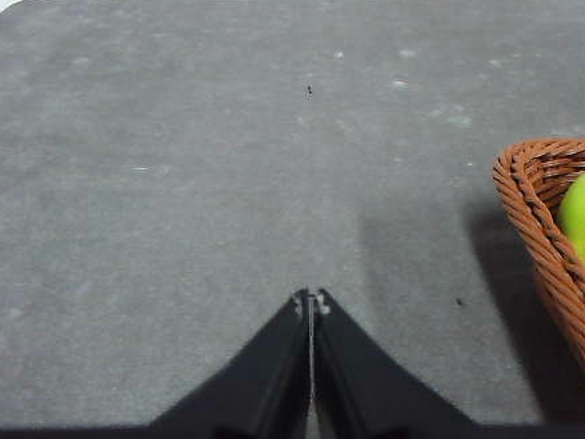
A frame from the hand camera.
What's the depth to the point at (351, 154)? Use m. 0.416 m.
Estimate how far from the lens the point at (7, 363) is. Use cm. 27.5 cm.
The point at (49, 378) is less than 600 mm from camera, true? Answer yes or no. Yes.
